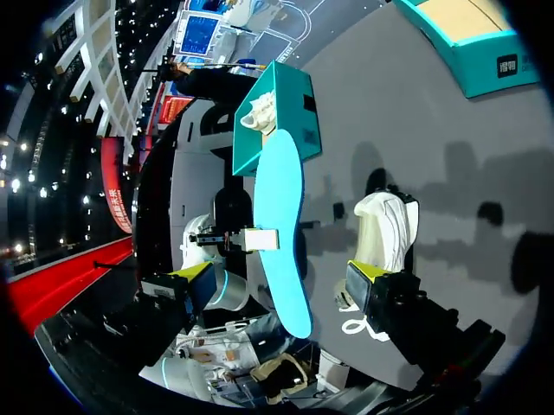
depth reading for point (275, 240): 19.4 centimetres.
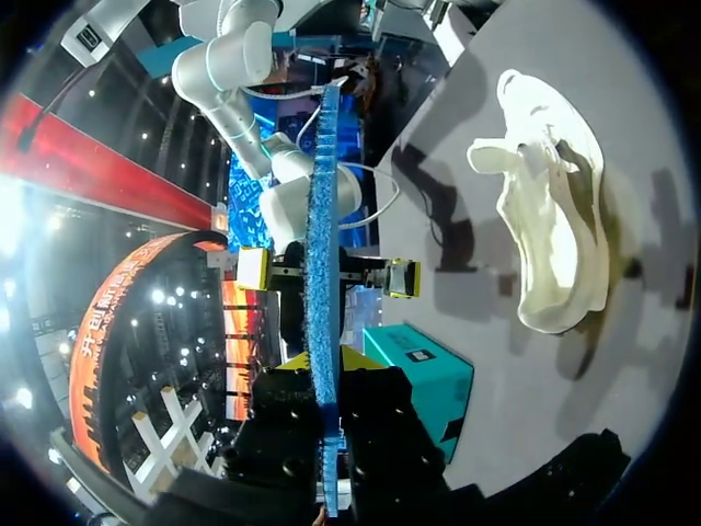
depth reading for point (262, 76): 29.8 centimetres.
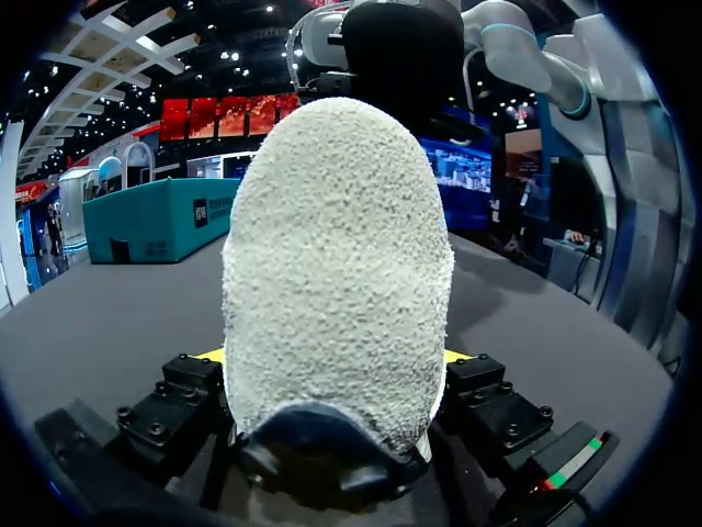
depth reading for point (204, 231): 41.6 centimetres.
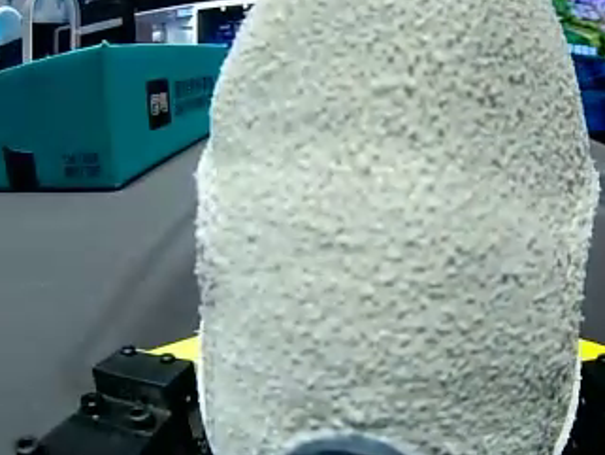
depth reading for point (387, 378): 5.4 centimetres.
